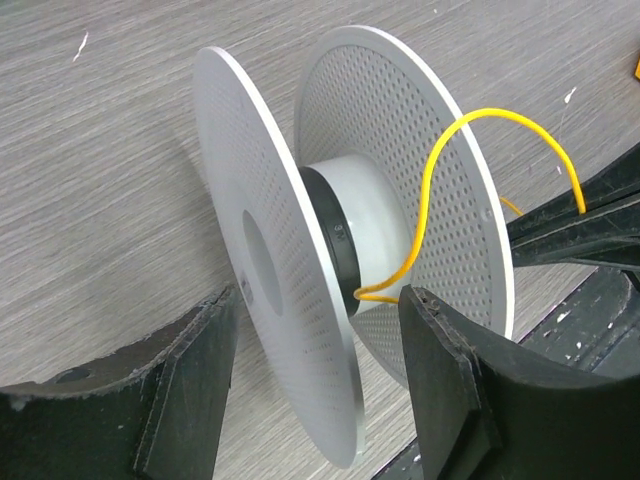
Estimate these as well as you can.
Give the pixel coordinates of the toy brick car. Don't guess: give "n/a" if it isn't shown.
n/a

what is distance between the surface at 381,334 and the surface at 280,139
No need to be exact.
approximately 0.14 m

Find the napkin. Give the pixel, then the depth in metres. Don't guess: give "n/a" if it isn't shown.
n/a

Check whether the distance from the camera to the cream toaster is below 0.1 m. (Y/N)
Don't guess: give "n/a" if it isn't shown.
n/a

